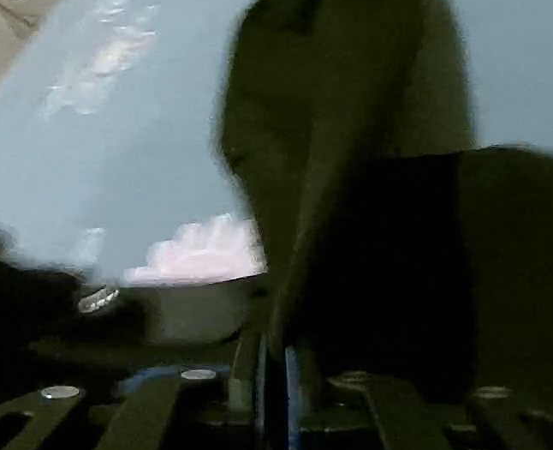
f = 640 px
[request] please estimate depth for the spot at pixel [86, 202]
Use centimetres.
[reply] 53.9 centimetres
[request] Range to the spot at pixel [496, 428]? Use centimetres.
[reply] 7.6 centimetres
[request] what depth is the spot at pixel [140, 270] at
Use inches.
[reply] 16.2 inches
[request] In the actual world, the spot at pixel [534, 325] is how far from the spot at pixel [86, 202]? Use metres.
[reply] 0.442 metres
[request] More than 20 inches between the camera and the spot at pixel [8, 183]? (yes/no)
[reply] Yes
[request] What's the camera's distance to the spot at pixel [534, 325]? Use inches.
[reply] 6.7 inches
